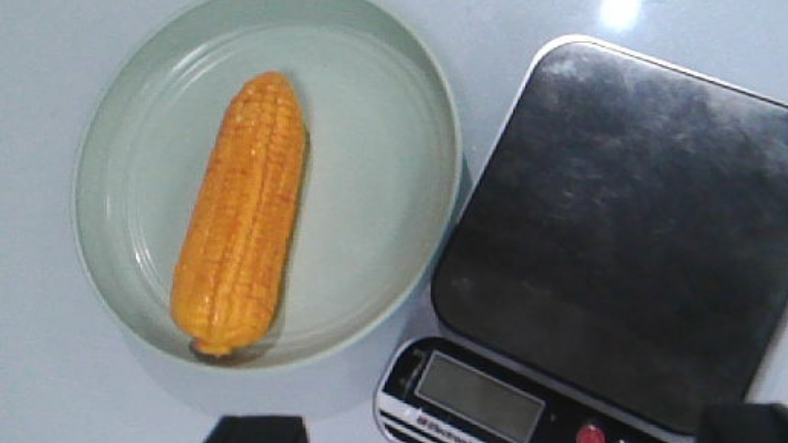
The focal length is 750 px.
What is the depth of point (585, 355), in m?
0.30
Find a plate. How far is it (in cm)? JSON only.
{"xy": [382, 121], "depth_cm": 37.5}
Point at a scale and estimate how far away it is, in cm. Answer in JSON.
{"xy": [632, 240], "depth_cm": 31.0}
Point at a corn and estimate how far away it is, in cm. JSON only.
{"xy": [229, 271], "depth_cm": 33.5}
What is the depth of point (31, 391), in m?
0.39
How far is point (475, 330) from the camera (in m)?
0.32
